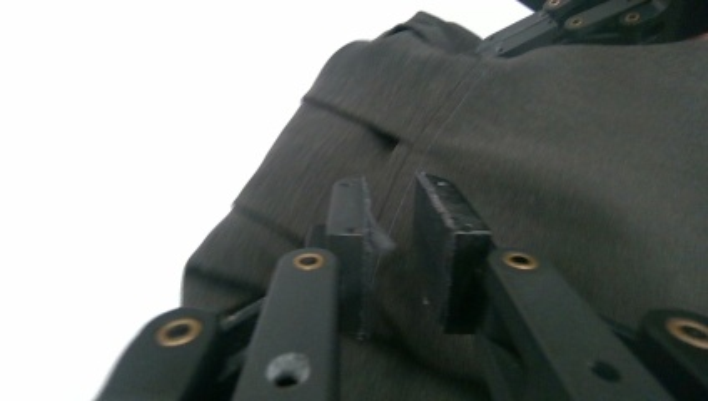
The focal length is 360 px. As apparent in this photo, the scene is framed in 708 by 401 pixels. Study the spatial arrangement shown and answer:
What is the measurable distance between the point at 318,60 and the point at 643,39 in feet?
0.635

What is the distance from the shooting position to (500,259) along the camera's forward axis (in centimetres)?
7.0

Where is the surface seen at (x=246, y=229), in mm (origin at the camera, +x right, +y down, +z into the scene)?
(-37, 10, 124)

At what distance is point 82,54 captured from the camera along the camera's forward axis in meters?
0.212

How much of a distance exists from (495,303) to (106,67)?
0.247 metres

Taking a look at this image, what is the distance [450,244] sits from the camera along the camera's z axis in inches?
2.92

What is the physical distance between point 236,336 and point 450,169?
0.103 m

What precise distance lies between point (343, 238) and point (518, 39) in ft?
0.646

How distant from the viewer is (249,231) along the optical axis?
4.88 inches

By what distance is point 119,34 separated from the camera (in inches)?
8.89

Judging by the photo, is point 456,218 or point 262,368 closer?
point 262,368

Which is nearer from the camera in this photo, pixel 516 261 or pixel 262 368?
pixel 262 368

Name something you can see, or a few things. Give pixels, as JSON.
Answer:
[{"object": "dark grey-brown folded cloth garment", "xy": [535, 142]}]

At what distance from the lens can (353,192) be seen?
0.319 feet

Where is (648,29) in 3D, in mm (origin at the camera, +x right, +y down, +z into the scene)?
(145, -84, 177)

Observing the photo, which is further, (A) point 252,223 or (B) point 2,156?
(B) point 2,156

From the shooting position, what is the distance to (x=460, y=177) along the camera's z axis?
137 mm

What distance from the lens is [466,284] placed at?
2.95 inches
